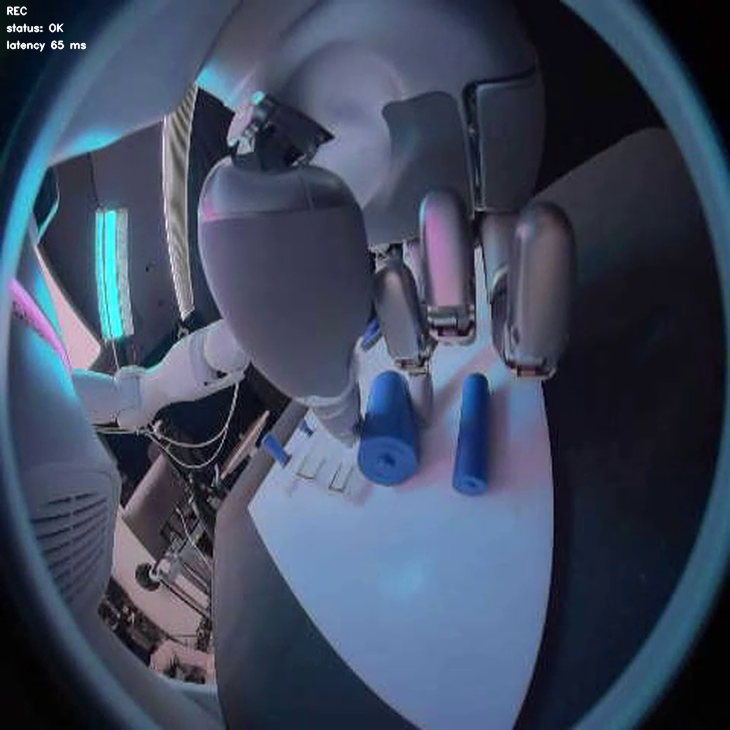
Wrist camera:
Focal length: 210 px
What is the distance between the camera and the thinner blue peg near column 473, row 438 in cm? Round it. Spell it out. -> Eight centimetres
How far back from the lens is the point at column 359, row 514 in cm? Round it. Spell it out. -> Twelve centimetres
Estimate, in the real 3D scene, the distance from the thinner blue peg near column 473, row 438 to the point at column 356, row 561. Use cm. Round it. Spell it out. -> Eight centimetres
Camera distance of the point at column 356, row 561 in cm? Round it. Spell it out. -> Nine centimetres
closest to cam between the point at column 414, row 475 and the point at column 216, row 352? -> The point at column 414, row 475
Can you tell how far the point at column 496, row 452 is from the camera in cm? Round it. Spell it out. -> Eight centimetres
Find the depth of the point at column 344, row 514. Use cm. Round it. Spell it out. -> Thirteen centimetres
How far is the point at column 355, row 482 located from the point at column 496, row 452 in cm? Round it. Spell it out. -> Nine centimetres
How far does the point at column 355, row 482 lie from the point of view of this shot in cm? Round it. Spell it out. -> Thirteen centimetres
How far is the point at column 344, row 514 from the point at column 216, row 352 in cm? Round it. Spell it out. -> Thirty-six centimetres
